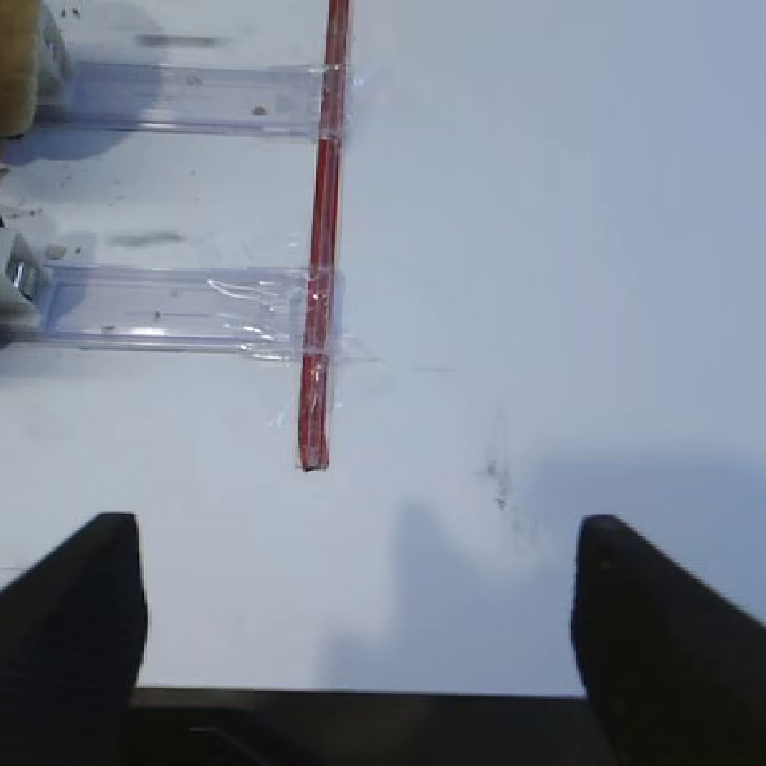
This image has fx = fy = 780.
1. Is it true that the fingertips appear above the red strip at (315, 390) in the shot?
No
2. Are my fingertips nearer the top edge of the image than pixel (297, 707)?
Yes
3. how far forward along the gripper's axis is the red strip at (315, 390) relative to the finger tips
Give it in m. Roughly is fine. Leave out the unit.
0.18
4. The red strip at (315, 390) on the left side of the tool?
Yes
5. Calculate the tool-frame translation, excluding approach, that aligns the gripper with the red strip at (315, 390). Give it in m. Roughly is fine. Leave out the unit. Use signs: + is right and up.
[-0.02, -0.05]
